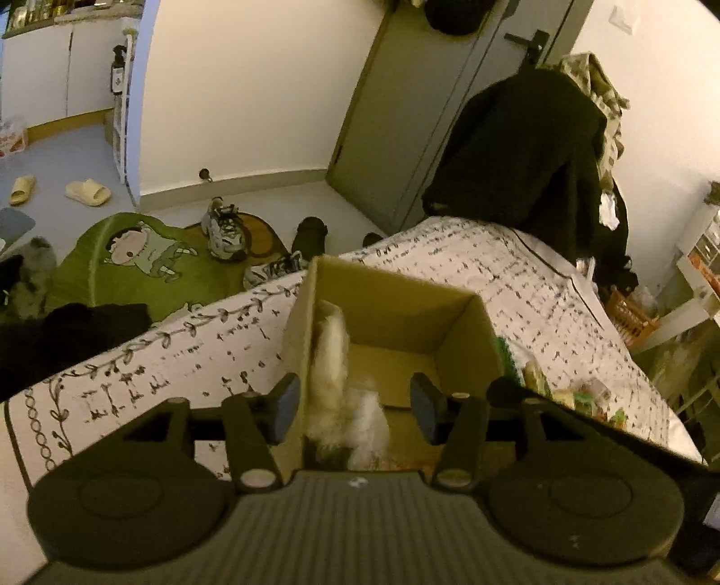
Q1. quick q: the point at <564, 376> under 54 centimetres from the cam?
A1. Yes.

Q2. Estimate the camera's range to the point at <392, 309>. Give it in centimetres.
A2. 30.3 centimetres.

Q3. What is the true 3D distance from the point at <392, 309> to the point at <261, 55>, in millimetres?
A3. 1132 millimetres.

